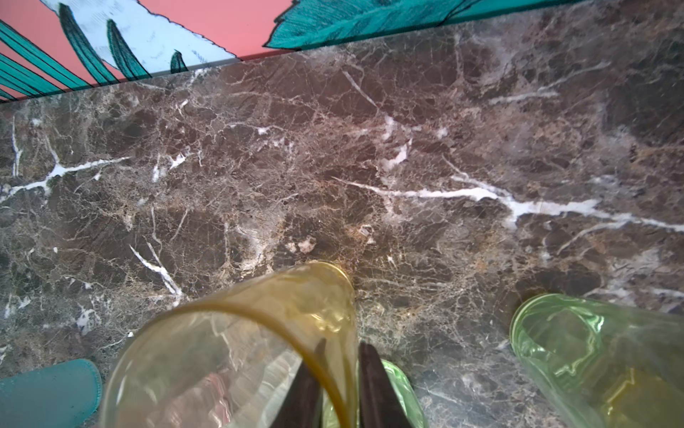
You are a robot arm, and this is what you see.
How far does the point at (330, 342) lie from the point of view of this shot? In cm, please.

12.6 centimeters

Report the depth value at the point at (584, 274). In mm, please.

174 millimeters

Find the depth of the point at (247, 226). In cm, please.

22.8 centimeters

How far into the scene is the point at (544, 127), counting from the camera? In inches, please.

7.2 inches

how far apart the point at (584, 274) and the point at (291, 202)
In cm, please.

23.2 centimeters

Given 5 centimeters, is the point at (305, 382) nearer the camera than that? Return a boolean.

false

